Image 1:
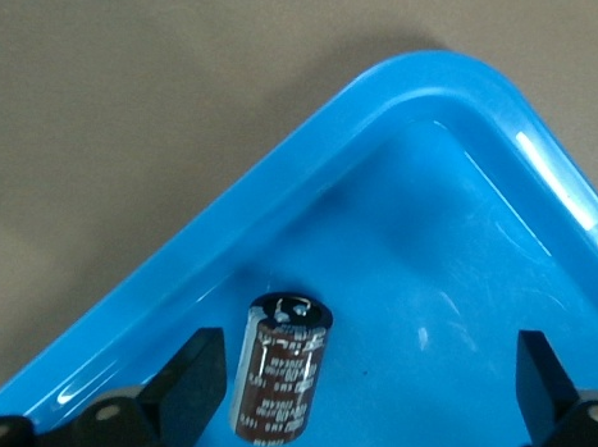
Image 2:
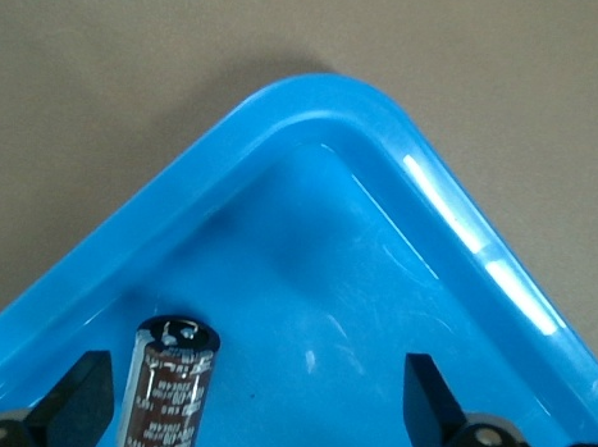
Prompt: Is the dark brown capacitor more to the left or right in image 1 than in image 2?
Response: right

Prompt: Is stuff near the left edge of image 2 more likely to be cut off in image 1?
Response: no

